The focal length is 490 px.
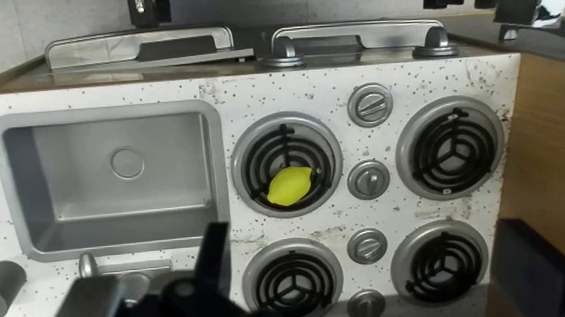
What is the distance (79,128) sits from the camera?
1.996 feet

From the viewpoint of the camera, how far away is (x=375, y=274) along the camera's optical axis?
66.1 centimetres

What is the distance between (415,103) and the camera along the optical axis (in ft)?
1.914

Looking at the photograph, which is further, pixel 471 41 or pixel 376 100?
pixel 471 41

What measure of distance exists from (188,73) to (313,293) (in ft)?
1.055

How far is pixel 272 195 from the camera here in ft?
1.818

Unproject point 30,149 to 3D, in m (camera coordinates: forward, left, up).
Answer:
(0.591, 0.305, 0.011)

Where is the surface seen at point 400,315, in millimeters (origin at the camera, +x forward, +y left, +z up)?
(689, -169, -226)

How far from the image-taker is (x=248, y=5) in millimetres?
1047

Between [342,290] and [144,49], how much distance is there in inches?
16.34

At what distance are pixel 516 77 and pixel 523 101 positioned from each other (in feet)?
0.102

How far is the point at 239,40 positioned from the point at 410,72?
231 millimetres

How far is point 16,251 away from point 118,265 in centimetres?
12.1

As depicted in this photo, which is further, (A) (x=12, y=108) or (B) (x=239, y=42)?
(B) (x=239, y=42)

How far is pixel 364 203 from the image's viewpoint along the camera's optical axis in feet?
2.029

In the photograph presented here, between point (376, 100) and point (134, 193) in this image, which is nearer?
point (376, 100)

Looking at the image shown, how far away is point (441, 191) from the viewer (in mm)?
624

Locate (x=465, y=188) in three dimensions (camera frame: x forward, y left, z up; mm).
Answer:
(629, -236, -40)

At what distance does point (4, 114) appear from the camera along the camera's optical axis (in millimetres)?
530

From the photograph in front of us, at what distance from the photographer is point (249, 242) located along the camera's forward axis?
0.607 m

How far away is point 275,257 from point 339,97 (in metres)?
0.214
